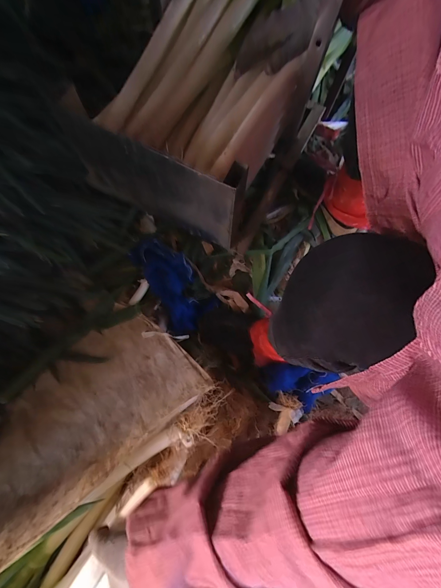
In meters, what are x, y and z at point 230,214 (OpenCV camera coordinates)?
(0.015, -0.112, 0.374)

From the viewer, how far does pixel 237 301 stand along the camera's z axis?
656mm

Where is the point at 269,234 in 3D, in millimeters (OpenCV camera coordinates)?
(130, -157, 708)

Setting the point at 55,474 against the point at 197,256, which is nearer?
the point at 55,474

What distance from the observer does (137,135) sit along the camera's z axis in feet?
1.461

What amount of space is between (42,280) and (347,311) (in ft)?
2.061

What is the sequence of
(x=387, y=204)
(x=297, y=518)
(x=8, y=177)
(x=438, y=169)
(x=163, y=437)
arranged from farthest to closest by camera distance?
1. (x=8, y=177)
2. (x=163, y=437)
3. (x=387, y=204)
4. (x=438, y=169)
5. (x=297, y=518)

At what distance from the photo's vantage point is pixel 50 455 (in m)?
0.510

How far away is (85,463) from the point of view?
44.8 cm

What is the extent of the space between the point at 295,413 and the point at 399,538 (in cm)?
44.4

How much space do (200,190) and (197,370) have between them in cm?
30.7

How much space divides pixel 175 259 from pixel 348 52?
25.86 inches

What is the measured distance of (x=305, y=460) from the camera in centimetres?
21.2

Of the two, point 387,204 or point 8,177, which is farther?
point 8,177

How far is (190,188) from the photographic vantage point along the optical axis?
36.8 cm

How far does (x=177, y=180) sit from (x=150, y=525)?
41.5 cm

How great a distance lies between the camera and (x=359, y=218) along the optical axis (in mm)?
650

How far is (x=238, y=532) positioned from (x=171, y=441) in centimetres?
22.8

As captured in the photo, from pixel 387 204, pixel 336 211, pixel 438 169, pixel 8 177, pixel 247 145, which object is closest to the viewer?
pixel 438 169

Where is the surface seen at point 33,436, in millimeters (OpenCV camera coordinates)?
(-376, 287, 536)

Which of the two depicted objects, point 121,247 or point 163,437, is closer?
point 163,437

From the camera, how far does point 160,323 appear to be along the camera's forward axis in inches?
25.20

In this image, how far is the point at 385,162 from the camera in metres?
0.348
